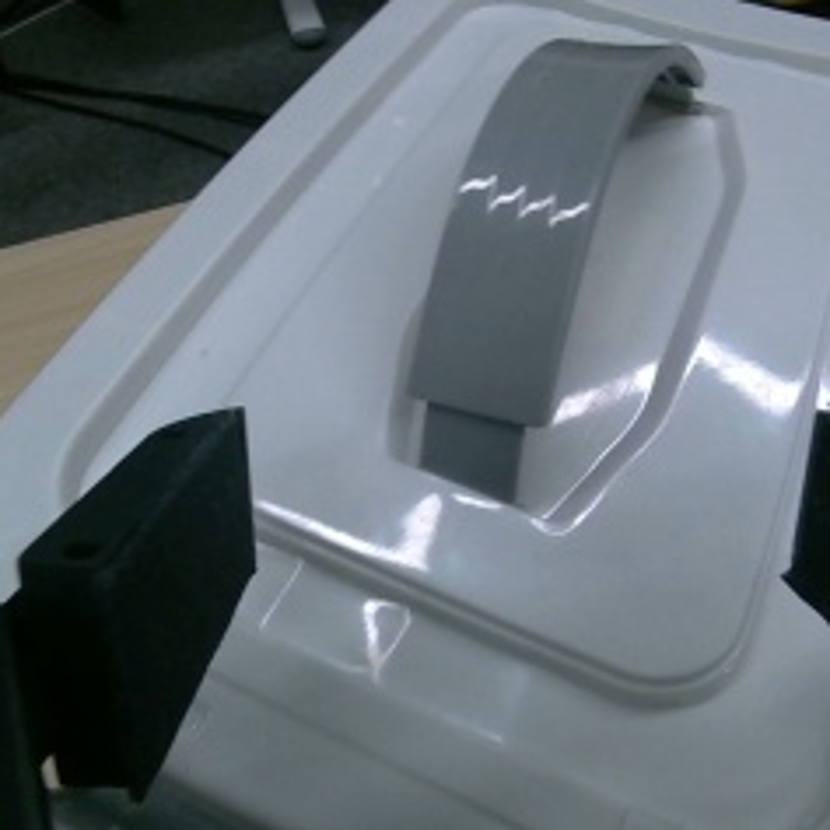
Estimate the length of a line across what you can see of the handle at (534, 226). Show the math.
Actual span ≈ 8.8 cm
Edges: (431, 467), (614, 43)
Span in pixels = √((614 - 431)² + (467 - 43)²) = 462 px
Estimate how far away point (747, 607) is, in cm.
12.4
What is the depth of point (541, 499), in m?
0.132
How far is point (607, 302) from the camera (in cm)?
15.5
